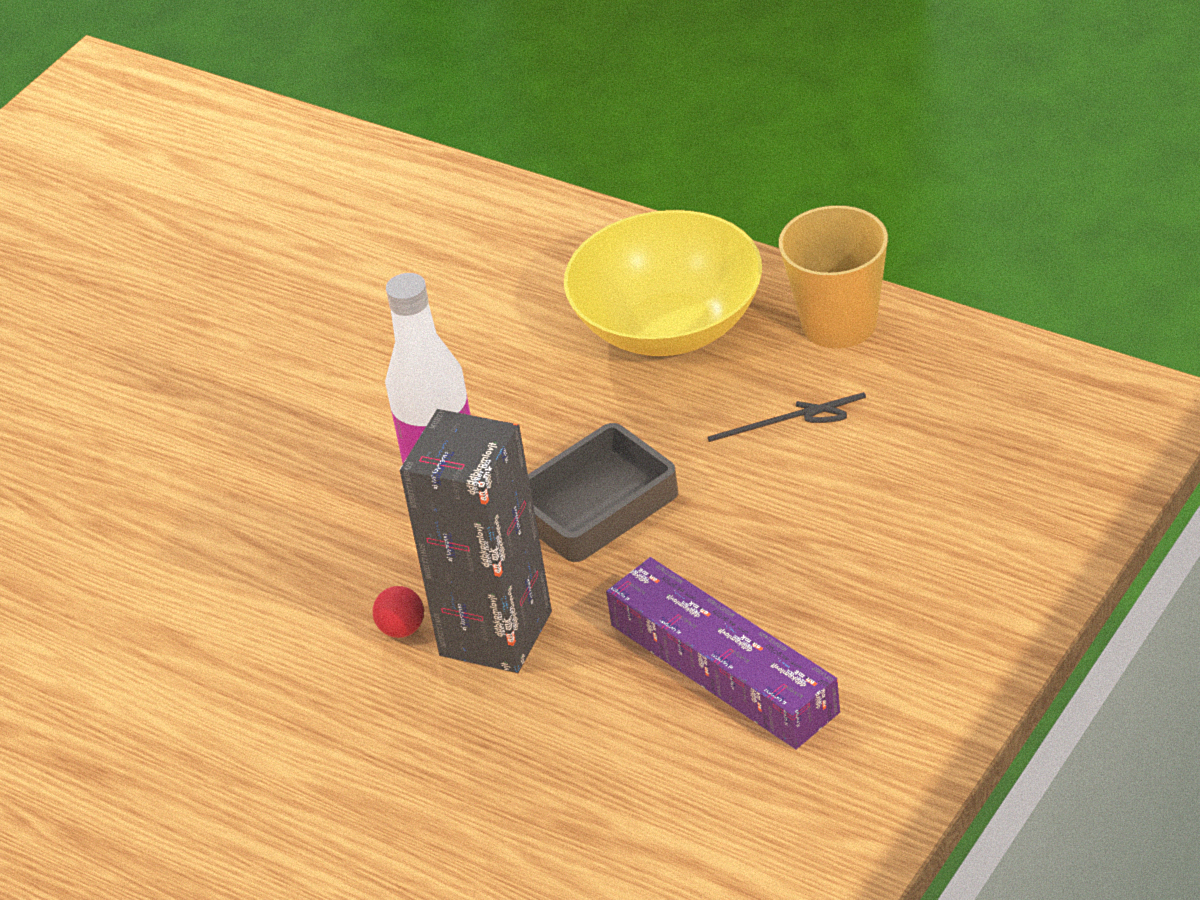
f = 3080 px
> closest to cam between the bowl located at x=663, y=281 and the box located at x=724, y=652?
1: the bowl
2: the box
2
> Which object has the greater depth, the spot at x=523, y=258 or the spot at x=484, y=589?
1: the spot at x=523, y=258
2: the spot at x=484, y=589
1
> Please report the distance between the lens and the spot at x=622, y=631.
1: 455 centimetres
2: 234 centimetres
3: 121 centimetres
2
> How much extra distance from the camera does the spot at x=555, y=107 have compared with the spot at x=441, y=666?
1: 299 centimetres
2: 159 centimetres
2
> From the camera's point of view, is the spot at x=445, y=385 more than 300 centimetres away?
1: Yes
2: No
2
